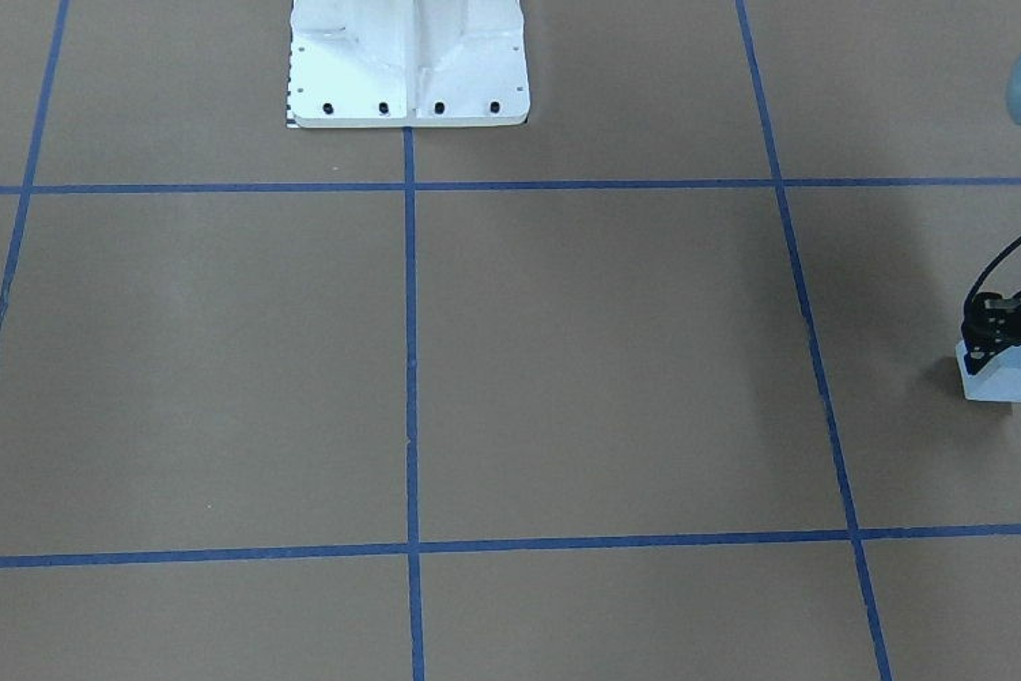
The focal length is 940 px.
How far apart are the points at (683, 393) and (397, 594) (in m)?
0.338
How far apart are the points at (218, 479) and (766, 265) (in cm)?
59.1
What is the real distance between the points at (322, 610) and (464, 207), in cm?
44.8
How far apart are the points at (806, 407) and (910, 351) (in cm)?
12.9
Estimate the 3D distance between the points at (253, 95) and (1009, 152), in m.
0.849
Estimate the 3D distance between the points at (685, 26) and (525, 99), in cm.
23.5
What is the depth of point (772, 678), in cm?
80.5
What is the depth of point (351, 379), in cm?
90.0
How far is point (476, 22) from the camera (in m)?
1.061
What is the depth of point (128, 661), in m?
0.783
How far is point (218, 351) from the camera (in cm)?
90.7
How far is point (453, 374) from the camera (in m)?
0.906
